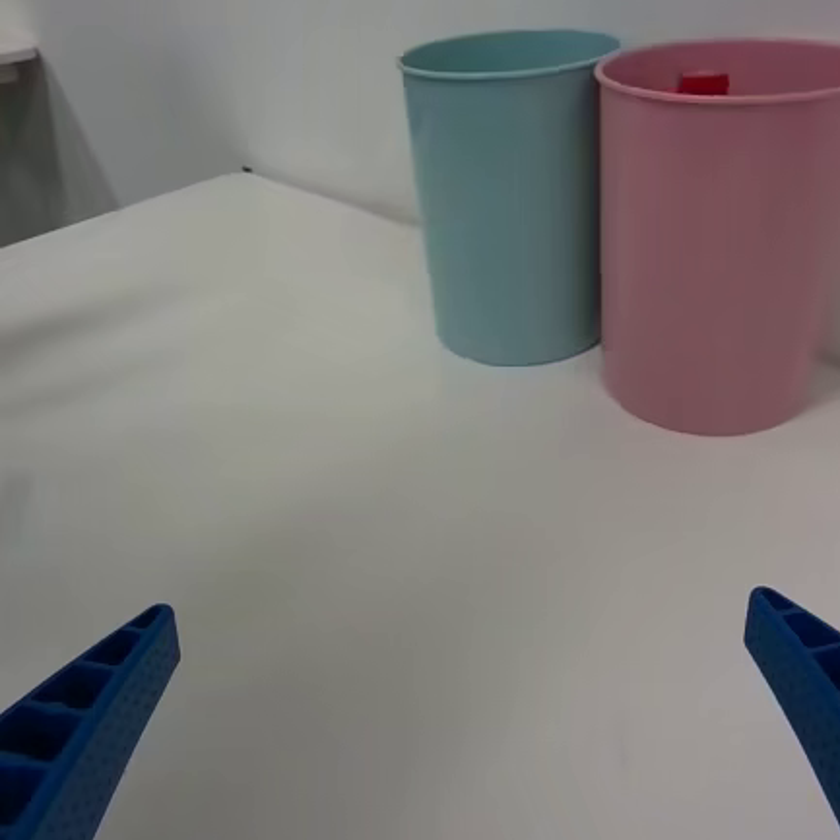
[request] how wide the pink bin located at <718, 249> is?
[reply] The estimated width of the pink bin located at <718, 249> is 141 millimetres.
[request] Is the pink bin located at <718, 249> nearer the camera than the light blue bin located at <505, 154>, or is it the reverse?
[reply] In the comparison between the pink bin located at <718, 249> and the light blue bin located at <505, 154>, the closer to the camera is the pink bin.
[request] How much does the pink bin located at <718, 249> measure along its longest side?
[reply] In the real world, the longest dimension of the pink bin located at <718, 249> is about 263 millimetres.
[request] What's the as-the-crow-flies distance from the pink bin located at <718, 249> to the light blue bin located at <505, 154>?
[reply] Straight-line distance, the pink bin located at <718, 249> to the light blue bin located at <505, 154>: 156 millimetres.
